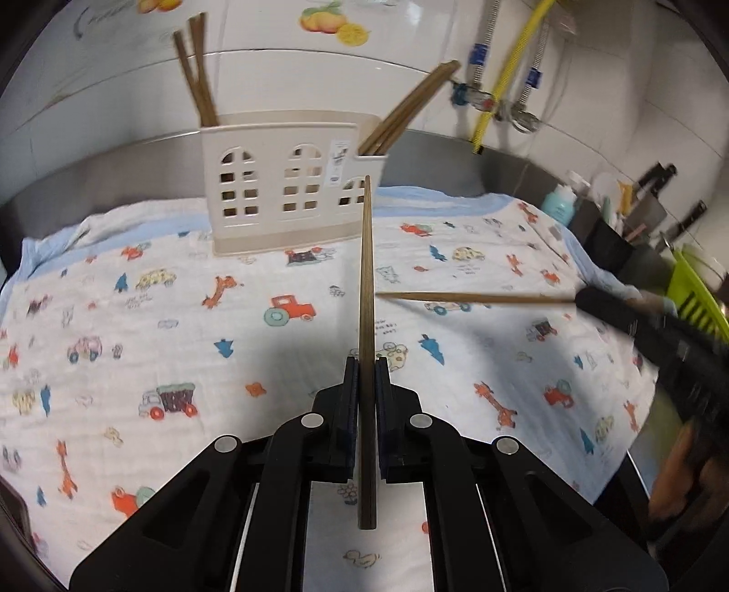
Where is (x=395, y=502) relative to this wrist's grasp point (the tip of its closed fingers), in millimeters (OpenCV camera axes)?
(19, 101, 15)

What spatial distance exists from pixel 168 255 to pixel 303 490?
308 mm

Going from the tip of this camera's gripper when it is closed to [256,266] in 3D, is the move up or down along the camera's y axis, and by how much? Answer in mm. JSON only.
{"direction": "up", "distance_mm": 64}

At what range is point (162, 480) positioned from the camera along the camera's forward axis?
11.7cm

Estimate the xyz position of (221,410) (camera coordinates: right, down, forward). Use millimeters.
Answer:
(-104, 82, 168)

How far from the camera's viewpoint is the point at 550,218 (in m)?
0.450

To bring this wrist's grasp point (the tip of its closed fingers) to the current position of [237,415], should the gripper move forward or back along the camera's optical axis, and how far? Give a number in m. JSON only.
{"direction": "forward", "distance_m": 0.038}

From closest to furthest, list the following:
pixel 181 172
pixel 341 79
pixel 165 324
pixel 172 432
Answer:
pixel 172 432 → pixel 165 324 → pixel 181 172 → pixel 341 79

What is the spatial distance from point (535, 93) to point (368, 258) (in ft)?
1.987

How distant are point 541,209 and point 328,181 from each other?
455mm

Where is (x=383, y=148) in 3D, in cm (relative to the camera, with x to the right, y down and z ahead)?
(1.7, -15.2, 26.5)

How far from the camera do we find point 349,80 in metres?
0.315

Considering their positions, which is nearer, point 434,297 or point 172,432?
point 172,432

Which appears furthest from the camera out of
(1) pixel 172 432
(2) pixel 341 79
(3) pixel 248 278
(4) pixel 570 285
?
(4) pixel 570 285

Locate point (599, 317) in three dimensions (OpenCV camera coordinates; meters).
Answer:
(0.122, 0.012, 0.110)

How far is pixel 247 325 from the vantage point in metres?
0.223

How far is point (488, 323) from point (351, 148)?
22.8 cm

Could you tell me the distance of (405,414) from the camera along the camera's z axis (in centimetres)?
8.4

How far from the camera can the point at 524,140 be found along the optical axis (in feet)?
1.672

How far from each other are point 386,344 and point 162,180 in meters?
0.352

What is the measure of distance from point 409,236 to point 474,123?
29.9 centimetres

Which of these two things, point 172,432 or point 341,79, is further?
point 341,79

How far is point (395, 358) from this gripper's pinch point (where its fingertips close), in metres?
0.102

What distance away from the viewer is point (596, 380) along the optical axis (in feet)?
0.802

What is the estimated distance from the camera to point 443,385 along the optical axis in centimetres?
21.7

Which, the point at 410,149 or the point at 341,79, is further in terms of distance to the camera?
the point at 410,149

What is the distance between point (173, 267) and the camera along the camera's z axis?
24.9 centimetres
